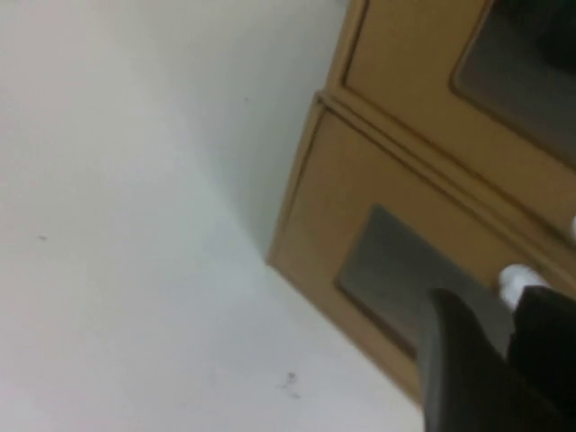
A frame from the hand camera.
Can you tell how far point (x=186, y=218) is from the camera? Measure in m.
0.395
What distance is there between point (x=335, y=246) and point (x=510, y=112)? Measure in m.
0.133
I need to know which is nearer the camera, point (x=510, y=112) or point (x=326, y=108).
point (x=510, y=112)
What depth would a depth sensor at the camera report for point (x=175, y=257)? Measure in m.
0.370
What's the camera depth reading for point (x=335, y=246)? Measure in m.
0.325
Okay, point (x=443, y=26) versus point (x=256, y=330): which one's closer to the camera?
point (x=443, y=26)
